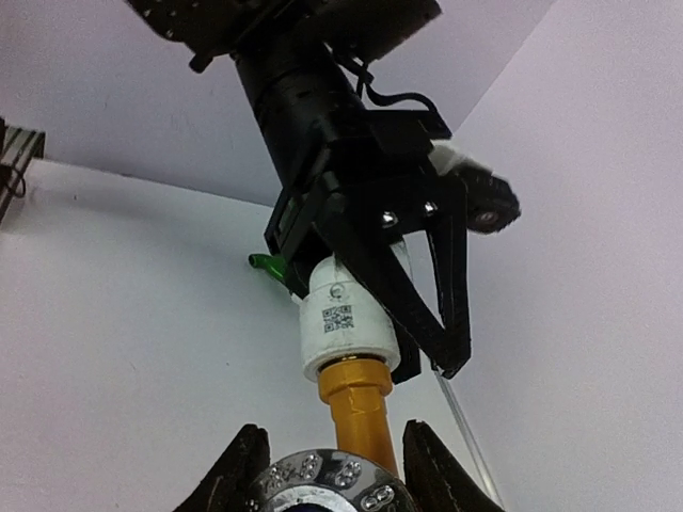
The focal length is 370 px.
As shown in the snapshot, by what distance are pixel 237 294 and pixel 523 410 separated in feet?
1.61

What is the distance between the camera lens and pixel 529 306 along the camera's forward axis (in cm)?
54.3

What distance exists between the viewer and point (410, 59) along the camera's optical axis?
57.6cm

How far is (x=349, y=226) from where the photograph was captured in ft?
0.41

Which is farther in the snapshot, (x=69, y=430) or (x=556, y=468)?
(x=556, y=468)

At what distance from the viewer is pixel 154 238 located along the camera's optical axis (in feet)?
1.64

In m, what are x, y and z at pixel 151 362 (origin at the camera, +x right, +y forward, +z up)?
(-0.209, 0.374, -0.121)

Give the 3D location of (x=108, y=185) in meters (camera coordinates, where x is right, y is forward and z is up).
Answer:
(-0.369, 0.518, 0.117)

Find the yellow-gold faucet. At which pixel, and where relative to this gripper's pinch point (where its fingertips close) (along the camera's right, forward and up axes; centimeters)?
[358,411], offset (0.6, 1.8, 0.1)

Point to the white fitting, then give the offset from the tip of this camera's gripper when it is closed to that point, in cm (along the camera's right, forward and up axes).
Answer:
(344,325), offset (0.1, 3.1, 2.7)

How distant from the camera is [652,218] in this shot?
388 mm

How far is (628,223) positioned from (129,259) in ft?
2.34

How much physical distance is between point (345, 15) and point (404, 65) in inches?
19.60

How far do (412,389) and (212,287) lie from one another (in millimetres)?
350

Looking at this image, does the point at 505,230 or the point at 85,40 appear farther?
the point at 505,230

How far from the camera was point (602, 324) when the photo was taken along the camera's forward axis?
0.43 metres

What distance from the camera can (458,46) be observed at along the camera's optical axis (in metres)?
0.57

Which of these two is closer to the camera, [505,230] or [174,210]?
[174,210]

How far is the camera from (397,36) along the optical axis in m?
0.17
